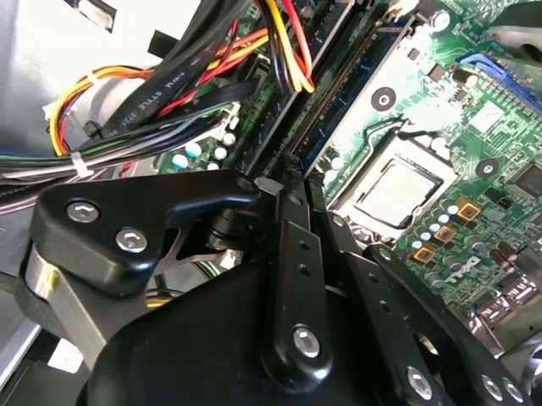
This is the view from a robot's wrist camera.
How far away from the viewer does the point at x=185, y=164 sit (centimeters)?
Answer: 16.9
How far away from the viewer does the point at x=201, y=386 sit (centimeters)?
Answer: 5.4
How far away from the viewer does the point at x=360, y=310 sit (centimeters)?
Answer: 8.1
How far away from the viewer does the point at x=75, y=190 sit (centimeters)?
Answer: 7.5
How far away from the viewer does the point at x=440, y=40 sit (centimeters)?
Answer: 14.7
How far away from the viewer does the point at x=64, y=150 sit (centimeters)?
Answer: 15.8
